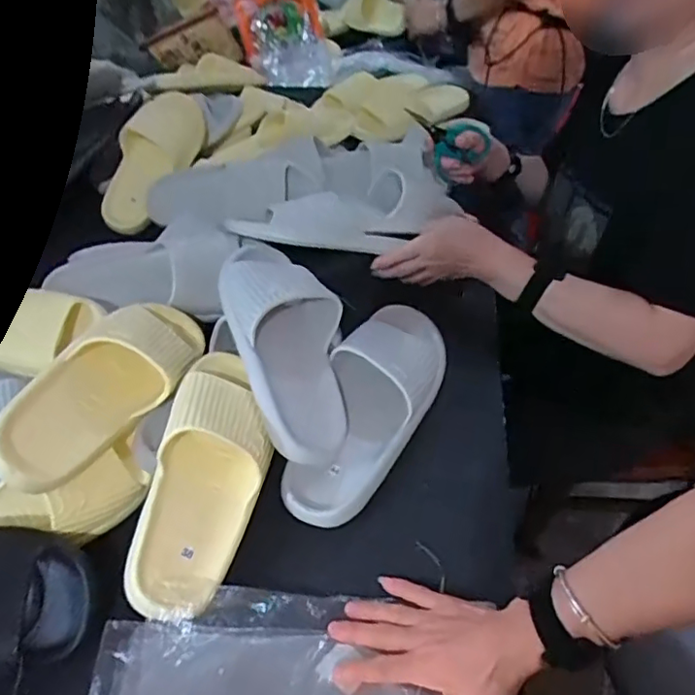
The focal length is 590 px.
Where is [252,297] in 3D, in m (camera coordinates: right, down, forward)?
(-0.100, -0.053, 0.622)

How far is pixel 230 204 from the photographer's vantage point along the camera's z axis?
86.3 centimetres

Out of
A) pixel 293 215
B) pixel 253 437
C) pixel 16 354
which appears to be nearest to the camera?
pixel 253 437

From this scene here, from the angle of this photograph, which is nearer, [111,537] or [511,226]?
[111,537]

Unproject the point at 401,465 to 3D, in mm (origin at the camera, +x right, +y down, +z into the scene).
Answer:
(54, 118, 590)

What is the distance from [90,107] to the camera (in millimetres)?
1005

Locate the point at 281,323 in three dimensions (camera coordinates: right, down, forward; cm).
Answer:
(-6.9, -2.5, 62.5)

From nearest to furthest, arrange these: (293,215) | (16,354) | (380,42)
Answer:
(16,354) < (293,215) < (380,42)

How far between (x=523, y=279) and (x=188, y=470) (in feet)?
1.47

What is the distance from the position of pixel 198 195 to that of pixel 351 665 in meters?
0.66

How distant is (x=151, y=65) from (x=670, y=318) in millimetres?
1259

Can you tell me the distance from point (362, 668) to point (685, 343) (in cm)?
48.1

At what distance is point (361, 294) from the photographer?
0.77 meters

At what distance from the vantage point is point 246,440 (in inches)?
20.97

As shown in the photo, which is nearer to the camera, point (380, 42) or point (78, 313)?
point (78, 313)

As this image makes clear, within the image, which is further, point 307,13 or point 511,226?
point 307,13

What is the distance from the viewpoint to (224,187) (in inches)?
33.49

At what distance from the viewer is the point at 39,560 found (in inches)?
19.65

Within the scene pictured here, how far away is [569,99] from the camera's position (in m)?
1.39

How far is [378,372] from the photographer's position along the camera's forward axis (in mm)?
629

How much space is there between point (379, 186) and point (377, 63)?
121.4cm

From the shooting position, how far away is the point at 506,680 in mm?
420

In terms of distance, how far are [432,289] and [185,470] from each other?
404mm
